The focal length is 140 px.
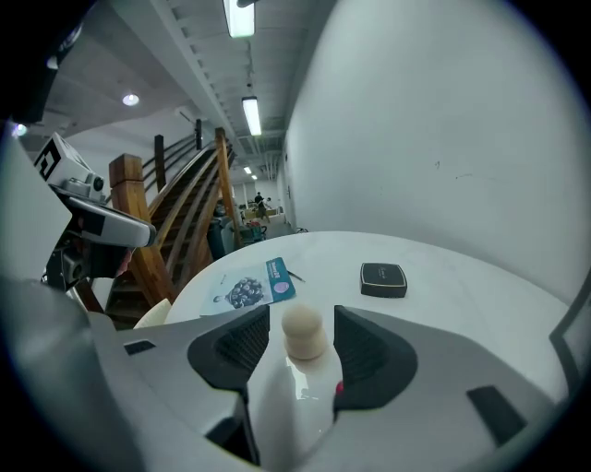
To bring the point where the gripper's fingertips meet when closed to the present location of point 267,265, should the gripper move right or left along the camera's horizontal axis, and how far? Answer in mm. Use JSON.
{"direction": "left", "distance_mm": 61}

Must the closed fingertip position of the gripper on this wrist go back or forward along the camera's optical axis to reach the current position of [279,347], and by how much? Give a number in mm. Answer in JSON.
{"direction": "forward", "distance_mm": 20}

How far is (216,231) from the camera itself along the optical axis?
181.1cm

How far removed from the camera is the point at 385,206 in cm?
50.8

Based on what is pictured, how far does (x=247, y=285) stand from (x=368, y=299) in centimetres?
19.6

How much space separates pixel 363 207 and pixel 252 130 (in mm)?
2728

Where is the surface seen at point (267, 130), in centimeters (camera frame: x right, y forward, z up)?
(-72.8, 258.9, 238.7)

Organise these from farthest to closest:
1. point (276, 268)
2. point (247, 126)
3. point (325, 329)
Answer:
1. point (247, 126)
2. point (276, 268)
3. point (325, 329)

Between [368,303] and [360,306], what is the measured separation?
0.013 m

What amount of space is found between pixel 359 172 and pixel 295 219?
2.498m

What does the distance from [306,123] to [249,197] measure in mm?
3428

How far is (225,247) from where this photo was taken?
197.4 centimetres

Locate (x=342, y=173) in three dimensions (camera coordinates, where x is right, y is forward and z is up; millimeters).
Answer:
(260, 803, 402)

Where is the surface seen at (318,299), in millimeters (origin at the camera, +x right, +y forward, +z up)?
(26, 193, -89)

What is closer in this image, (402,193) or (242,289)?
(242,289)

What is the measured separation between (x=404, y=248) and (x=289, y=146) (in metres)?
2.797

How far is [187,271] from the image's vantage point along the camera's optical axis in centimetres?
112.3

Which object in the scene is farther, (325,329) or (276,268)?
(276,268)

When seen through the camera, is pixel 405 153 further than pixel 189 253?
No

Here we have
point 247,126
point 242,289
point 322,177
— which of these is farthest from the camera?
point 247,126

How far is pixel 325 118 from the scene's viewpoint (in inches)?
32.47

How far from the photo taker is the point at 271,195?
4.438 meters

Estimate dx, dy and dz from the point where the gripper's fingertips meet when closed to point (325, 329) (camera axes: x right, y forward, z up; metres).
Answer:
(0.036, 0.038, -0.053)

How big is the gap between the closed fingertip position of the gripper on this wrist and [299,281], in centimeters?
13.6

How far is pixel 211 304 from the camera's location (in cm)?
19.1

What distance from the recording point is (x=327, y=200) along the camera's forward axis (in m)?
1.121

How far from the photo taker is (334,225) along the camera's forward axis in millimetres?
1043
